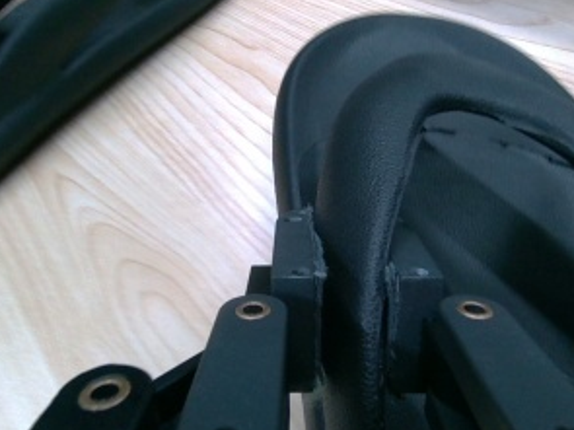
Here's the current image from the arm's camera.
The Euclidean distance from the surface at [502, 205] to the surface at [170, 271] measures 0.131 meters.
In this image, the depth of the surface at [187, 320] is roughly 0.168 meters.
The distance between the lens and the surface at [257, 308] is 0.074 meters.
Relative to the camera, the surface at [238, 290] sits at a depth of 0.168 meters.
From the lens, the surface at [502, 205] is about 0.123 meters away.
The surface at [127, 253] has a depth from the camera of 0.192 meters.
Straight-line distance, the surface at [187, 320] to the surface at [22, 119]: 0.149 meters.
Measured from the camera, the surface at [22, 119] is 0.228 meters away.
